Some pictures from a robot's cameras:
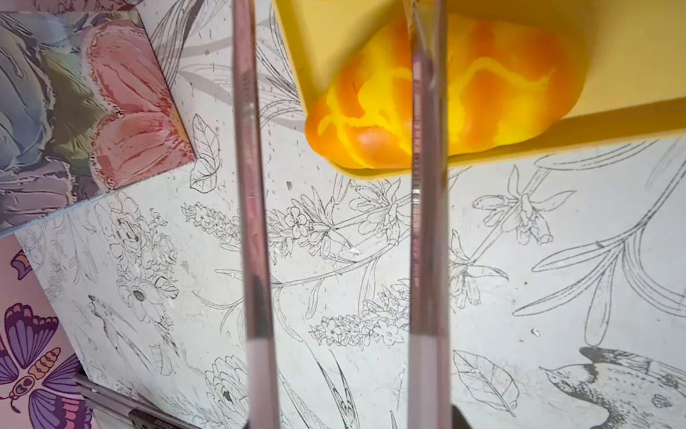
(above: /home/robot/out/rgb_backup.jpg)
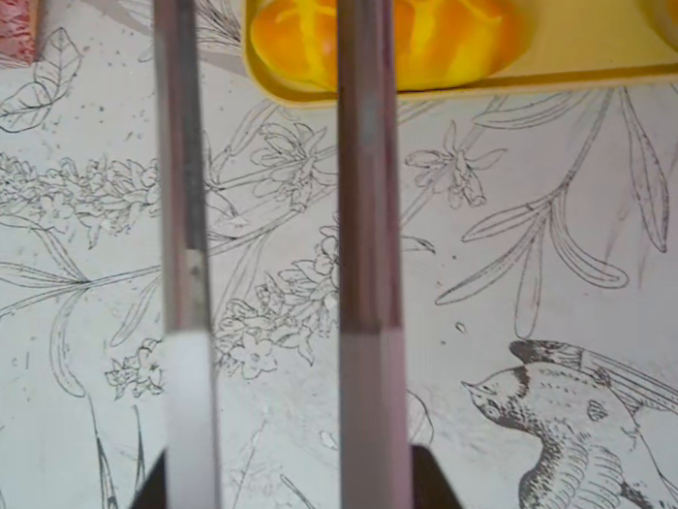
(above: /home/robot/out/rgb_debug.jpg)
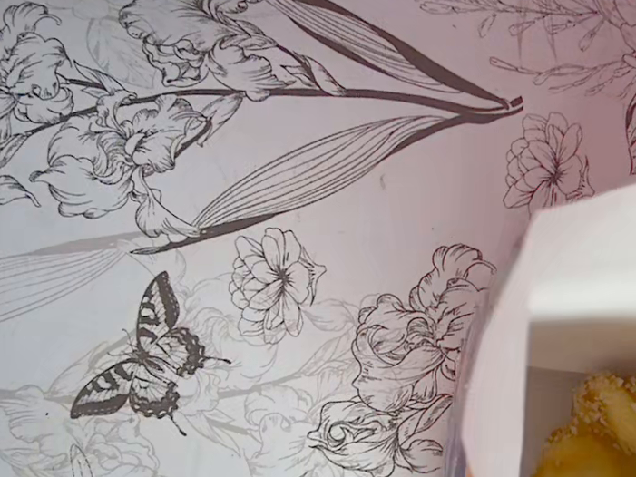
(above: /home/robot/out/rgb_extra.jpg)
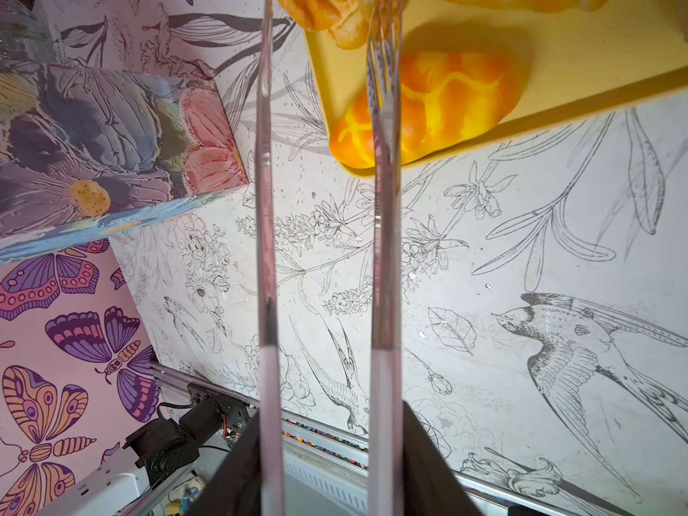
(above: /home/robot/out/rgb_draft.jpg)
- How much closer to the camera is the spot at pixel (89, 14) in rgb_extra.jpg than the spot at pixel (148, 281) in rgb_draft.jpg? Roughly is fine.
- 151 mm
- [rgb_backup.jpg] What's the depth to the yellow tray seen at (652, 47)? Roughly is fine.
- 139 mm
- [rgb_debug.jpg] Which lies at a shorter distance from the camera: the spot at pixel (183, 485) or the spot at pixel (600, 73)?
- the spot at pixel (183, 485)
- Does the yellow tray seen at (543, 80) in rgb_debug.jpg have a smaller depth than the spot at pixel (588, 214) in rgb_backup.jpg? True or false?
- false
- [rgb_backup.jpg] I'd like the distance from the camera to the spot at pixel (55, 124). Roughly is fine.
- 242 mm
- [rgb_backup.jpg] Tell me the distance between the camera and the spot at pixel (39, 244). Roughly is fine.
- 603 mm
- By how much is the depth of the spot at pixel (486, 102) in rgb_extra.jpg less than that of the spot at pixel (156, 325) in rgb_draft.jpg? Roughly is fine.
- 275 mm
